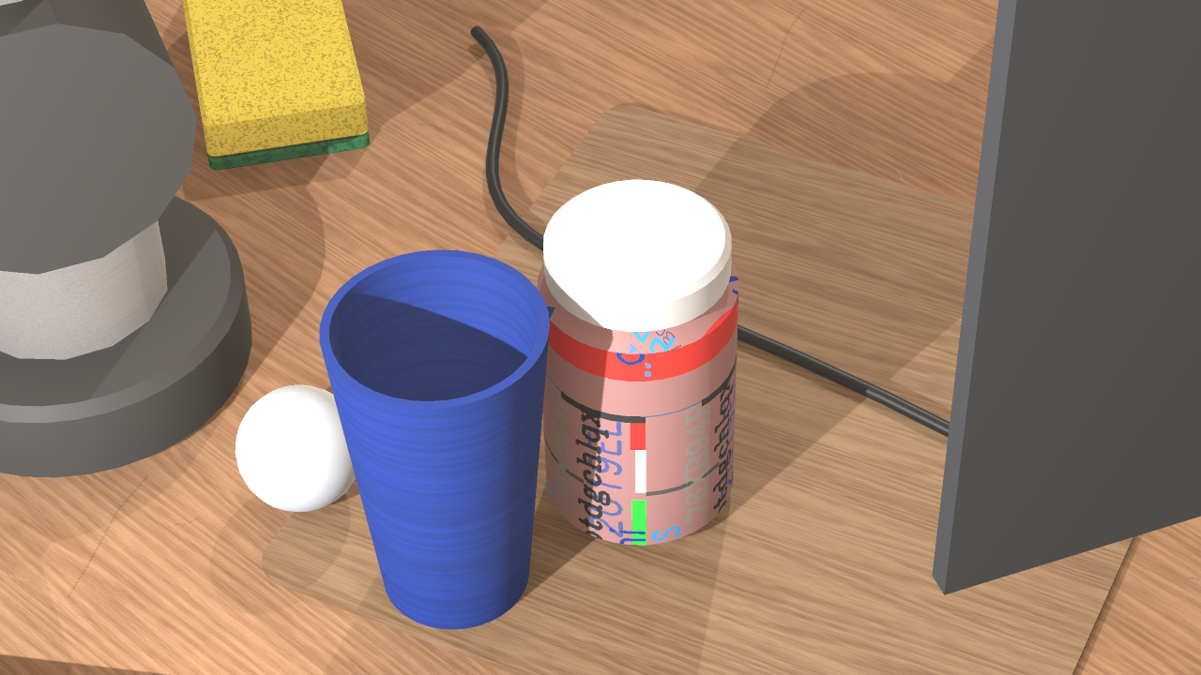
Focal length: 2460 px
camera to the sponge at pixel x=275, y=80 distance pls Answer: 97.2 centimetres
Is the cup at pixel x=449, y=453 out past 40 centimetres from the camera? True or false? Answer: true
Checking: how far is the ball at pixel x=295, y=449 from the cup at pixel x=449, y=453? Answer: 9.6 centimetres
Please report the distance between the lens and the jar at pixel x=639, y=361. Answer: 75.6 centimetres
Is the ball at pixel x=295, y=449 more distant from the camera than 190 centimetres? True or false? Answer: false
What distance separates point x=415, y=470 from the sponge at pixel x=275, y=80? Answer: 28.6 centimetres
